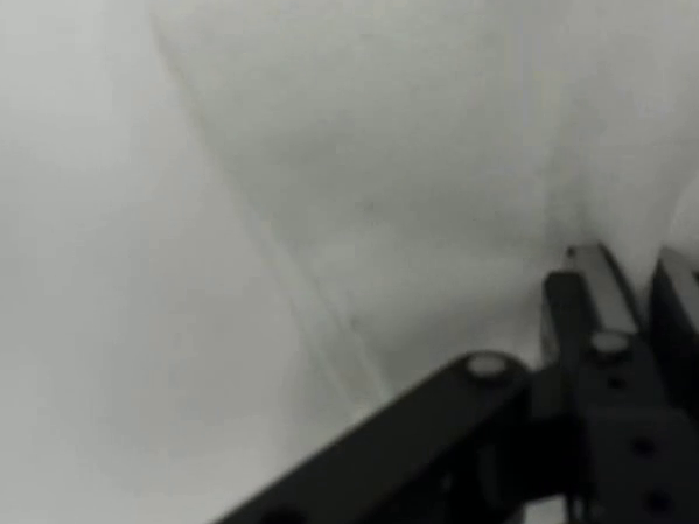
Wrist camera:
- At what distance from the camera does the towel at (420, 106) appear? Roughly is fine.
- 16 cm.
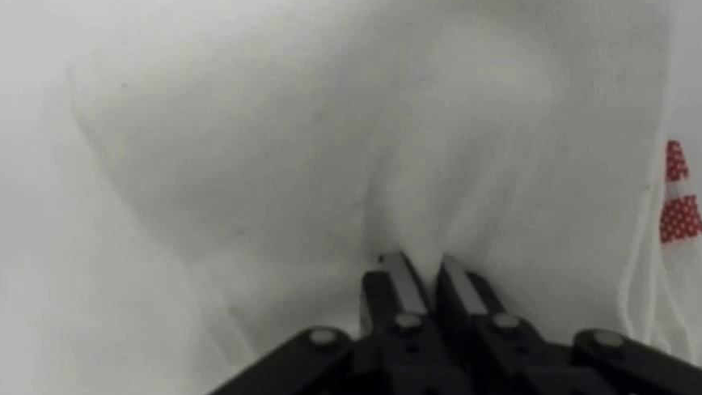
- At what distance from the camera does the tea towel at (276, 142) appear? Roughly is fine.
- 16 cm.
